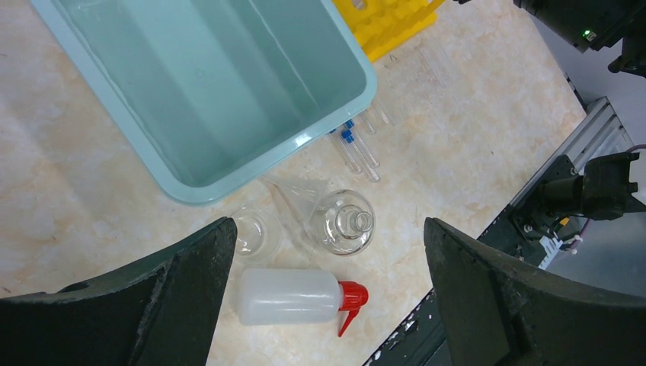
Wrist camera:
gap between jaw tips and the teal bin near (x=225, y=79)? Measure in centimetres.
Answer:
I estimate 31.8 centimetres.
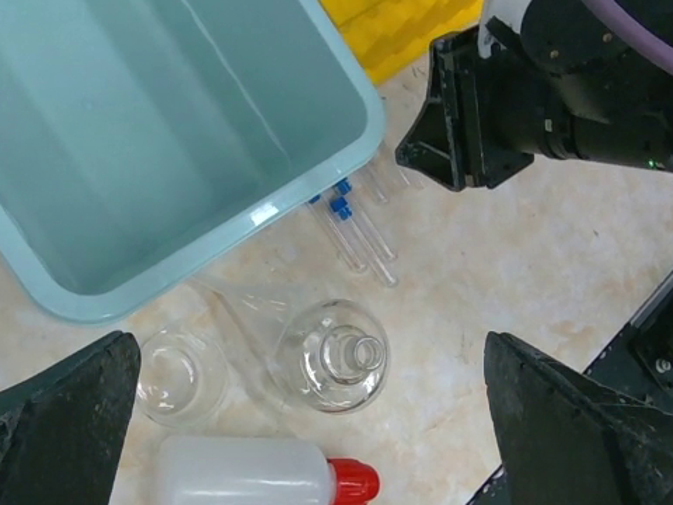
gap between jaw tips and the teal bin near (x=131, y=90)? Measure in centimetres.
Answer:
I estimate 35.3 centimetres.
